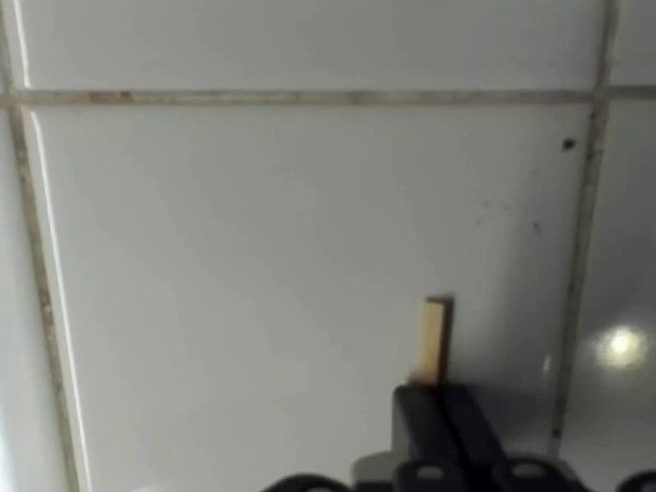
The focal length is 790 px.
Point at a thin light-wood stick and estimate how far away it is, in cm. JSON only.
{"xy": [433, 339], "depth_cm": 16.6}
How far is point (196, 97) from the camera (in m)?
0.151
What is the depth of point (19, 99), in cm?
15.3
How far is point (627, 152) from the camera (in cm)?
14.8
